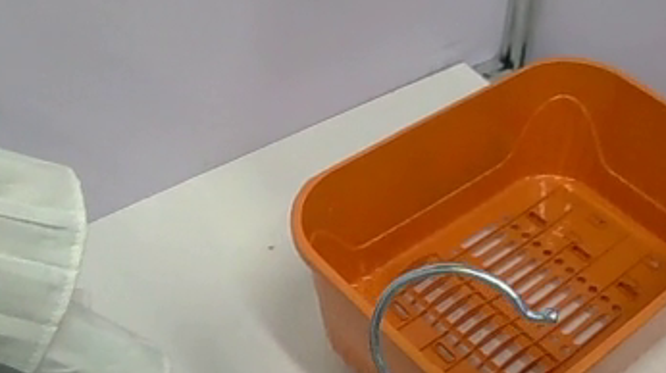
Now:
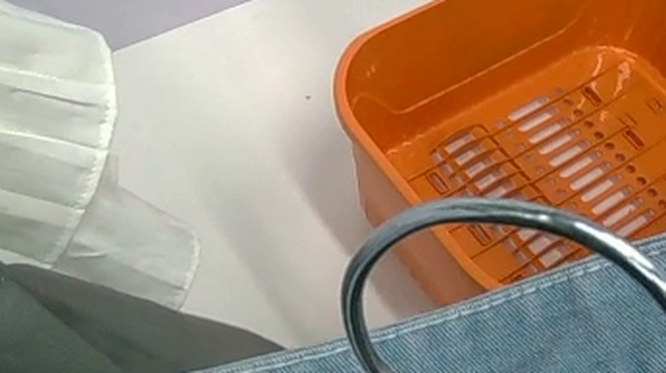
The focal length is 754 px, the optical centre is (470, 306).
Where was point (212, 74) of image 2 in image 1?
[179, 234]
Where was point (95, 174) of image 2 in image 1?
[66, 292]
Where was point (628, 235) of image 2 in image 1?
[587, 340]
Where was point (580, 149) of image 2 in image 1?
[531, 267]
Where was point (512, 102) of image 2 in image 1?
[464, 232]
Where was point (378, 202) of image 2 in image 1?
[344, 332]
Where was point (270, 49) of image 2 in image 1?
[233, 207]
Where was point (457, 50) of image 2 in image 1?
[405, 186]
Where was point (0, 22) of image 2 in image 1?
out of view
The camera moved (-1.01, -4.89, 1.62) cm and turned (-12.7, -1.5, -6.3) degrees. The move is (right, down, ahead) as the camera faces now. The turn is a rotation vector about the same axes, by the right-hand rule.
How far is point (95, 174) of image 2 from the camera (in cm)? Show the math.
In image 1: (66, 292)
Lens distortion: small
With the camera's turn undone = (66, 292) rotated by (12.7, 1.5, 6.3) degrees = (91, 78)
Parallax in y = 78 - 174 = -96 px
Pixels from centre = 78 - 306 = -228 px
Depth = (focal length * move down - pixels from centre * move ahead) / parallax = (754 * (-4.89) - (-228) * 1.62) / (-96) = (-3687.06 - (-369.36)) / (-96) = -3317.7 / (-96) = 34.6 cm
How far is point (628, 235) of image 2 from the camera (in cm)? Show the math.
In image 1: (587, 340)
Lens distortion: small
With the camera's turn undone = (587, 340) rotated by (12.7, 1.5, 6.3) degrees = (614, 186)
Parallax in y = 186 - 235 = -49 px
Pixels from centre = 186 - 306 = -120 px
Depth = (focal length * move down - pixels from centre * move ahead) / parallax = (754 * (-4.89) - (-120) * 1.62) / (-49) = (-3687.06 - (-194.4)) / (-49) = -3492.66 / (-49) = 71.3 cm
